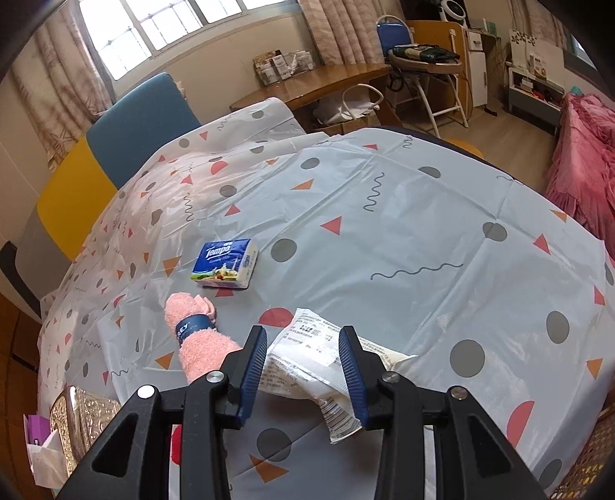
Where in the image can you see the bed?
[384,216]

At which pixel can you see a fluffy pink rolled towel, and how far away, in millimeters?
[199, 341], 193 millimeters

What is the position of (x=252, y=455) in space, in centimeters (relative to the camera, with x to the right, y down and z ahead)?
(-4.2, 16.0, 15.3)

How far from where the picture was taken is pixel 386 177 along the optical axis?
0.913 feet

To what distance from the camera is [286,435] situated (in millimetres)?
157

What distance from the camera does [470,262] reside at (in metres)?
0.18

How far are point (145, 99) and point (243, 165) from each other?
596 mm

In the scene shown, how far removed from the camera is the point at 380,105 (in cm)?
72.9

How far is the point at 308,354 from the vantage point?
0.16 meters

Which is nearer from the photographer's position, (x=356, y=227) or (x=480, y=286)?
(x=480, y=286)

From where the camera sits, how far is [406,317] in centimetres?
18.0

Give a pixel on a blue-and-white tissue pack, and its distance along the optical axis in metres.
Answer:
[225, 263], 0.249 metres

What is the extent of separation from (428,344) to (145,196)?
0.55 meters

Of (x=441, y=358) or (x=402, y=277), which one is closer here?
(x=441, y=358)

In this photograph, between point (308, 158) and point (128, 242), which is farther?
point (128, 242)

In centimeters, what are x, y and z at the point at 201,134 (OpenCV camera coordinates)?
(-27.2, -36.1, 52.0)

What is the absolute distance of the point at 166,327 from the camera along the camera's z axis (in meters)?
0.27

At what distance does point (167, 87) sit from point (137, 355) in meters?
0.85

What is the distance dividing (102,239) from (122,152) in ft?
1.01

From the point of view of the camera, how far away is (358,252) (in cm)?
23.3

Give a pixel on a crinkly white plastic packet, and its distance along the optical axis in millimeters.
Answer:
(307, 369), 149 millimeters
